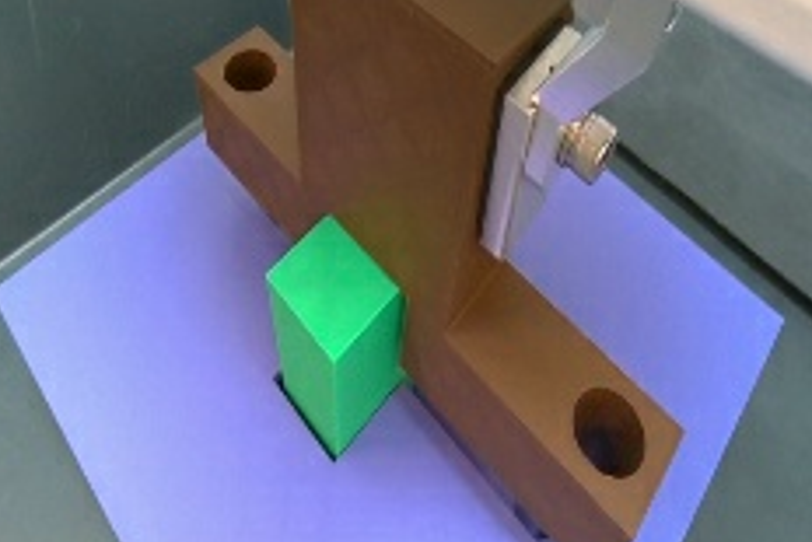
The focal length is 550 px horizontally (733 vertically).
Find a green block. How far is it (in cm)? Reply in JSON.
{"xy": [337, 319], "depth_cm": 15.4}
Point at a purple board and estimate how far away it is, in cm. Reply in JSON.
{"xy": [155, 459], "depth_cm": 18.5}
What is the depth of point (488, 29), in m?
0.103
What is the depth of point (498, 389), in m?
0.143
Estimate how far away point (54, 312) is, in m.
0.208
